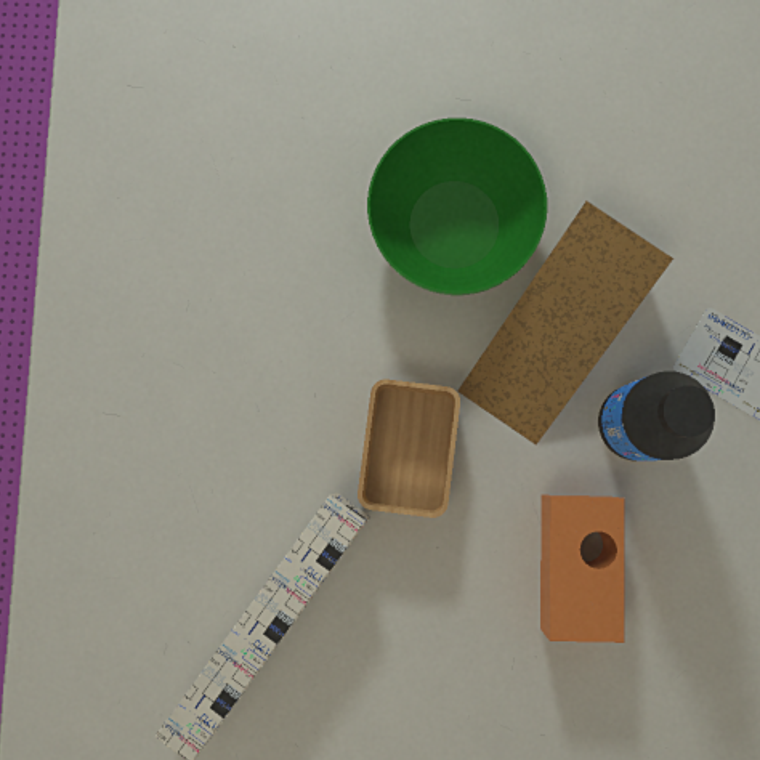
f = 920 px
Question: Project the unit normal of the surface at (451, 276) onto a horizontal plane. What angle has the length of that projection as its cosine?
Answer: 44°.

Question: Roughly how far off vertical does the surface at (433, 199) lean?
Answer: 90°.

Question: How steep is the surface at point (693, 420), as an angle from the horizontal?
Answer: 0°.

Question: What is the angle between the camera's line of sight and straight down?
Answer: 6°.

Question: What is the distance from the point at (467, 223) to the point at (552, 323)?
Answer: 10.3 centimetres.

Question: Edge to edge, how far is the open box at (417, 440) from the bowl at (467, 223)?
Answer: 6.2 centimetres.

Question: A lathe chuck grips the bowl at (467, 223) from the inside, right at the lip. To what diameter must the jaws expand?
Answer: 11.9 centimetres.

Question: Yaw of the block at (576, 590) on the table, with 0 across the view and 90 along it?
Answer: 89°.

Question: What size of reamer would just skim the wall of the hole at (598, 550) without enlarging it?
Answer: 2.5 centimetres.

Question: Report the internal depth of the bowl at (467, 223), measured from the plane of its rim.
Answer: 5.0 centimetres.

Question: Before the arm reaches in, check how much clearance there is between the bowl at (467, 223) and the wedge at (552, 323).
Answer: 1.0 centimetres.

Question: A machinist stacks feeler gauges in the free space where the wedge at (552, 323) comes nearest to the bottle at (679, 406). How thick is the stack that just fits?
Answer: 2.3 centimetres.

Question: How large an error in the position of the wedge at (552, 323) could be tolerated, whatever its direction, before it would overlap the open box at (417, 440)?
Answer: 0.4 centimetres.

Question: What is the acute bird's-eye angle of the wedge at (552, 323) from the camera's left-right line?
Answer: 55°.

